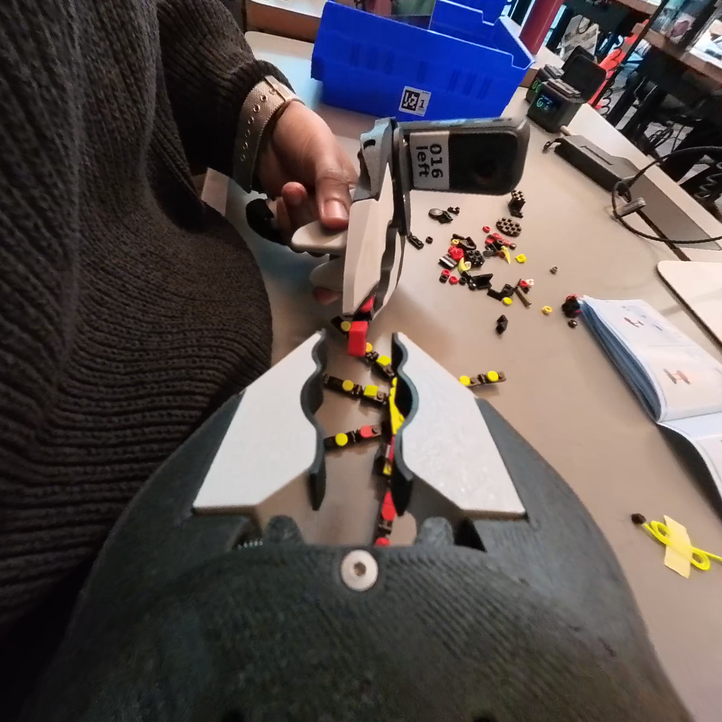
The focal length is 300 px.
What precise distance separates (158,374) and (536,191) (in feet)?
1.710

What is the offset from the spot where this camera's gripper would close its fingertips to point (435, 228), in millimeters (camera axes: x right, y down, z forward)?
(85, -137, 193)

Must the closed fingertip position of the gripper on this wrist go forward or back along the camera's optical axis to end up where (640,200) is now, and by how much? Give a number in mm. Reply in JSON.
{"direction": "forward", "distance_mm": 268}

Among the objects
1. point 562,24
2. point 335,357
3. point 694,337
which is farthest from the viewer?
point 562,24

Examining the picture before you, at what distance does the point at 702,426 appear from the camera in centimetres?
25.2

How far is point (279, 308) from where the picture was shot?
247 millimetres

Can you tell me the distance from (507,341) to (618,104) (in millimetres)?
2685

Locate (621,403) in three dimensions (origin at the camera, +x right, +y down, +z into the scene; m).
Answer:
(0.226, 0.037, 0.262)

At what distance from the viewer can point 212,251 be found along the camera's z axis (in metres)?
0.214

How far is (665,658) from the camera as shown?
171 millimetres

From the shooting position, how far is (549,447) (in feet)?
0.747

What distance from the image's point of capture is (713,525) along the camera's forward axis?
21.9 centimetres

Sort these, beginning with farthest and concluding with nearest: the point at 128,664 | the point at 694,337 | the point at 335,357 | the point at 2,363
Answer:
the point at 694,337, the point at 335,357, the point at 2,363, the point at 128,664

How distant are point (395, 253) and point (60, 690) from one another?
0.685 feet

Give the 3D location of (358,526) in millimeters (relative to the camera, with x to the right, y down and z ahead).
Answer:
(-2, 97, 177)

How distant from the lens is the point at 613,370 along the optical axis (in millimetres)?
281

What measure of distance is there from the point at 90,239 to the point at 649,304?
19.27 inches

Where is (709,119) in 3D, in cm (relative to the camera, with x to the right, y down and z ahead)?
(159.7, -110.6, 138.9)

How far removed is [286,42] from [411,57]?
0.315 m

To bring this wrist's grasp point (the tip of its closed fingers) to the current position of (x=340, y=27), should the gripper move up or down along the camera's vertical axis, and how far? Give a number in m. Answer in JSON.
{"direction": "up", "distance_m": 0.398}

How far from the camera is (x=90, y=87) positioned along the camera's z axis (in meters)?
0.121

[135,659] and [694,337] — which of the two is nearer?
[135,659]

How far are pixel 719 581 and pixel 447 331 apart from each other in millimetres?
244

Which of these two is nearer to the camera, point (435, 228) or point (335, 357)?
point (335, 357)

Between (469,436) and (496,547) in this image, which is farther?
(469,436)

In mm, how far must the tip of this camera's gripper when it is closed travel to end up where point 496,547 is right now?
111

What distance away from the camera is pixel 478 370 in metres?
0.253
